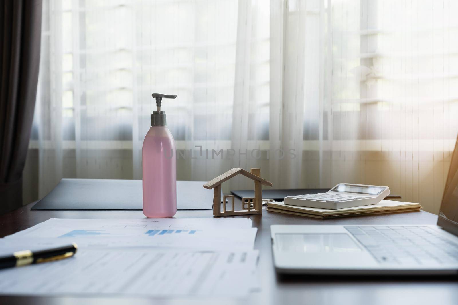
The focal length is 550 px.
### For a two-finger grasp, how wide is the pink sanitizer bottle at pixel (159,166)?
About 4.6 centimetres

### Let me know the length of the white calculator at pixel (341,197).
About 16.3 centimetres

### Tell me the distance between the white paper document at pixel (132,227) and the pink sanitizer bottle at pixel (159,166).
About 9.7 centimetres

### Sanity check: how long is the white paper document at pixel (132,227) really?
About 32.6 centimetres

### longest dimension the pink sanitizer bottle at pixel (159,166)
About 17.7 centimetres

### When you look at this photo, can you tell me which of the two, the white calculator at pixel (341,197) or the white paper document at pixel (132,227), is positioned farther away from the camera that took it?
The white calculator

